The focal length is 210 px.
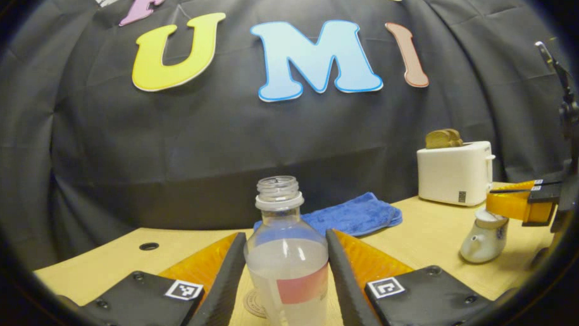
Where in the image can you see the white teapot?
(481, 240)

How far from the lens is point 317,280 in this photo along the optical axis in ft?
0.360

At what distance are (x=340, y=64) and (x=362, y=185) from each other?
0.393 metres

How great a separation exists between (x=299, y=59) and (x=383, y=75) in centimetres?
26.6

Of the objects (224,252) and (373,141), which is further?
(373,141)

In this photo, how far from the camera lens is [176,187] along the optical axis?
1.587 feet

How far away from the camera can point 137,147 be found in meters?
0.458

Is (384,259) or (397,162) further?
(397,162)

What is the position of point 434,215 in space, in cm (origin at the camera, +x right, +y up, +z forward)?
(34.6, -15.2, 37.9)

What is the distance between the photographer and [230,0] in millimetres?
468

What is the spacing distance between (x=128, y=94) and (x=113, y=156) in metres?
0.222

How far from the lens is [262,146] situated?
1.626ft

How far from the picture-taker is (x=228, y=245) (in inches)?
4.74

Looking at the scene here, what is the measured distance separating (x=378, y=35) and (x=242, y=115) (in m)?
0.564

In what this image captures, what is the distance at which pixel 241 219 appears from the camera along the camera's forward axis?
516 millimetres

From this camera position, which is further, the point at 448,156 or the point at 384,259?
the point at 448,156

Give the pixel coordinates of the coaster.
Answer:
(254, 303)

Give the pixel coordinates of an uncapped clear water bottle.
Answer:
[287, 275]

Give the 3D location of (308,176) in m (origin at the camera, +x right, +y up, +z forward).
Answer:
(0.049, -0.041, 0.516)

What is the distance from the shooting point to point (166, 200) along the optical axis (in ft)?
1.601
